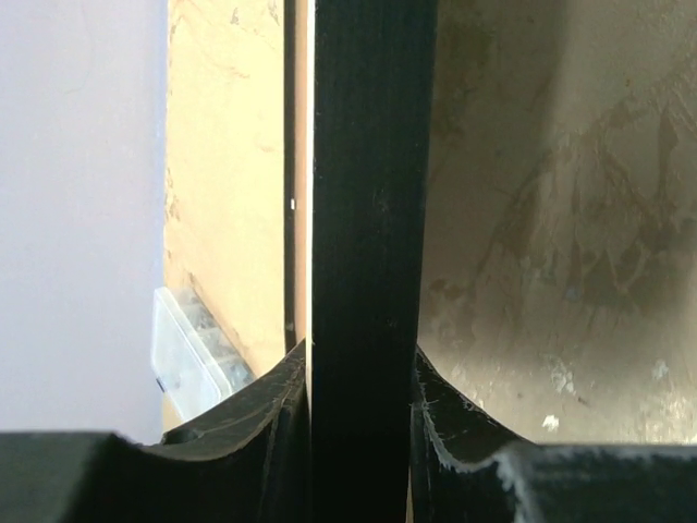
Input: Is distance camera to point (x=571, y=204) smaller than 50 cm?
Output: Yes
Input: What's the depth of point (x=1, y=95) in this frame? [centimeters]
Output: Around 54.3 cm.
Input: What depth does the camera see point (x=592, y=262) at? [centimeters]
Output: Approximately 22.5 cm.
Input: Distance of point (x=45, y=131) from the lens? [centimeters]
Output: About 57.9 cm.
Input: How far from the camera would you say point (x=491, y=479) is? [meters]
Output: About 0.037 m from the camera.
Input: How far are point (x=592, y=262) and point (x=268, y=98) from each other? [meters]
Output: About 0.325 m, straight-line.
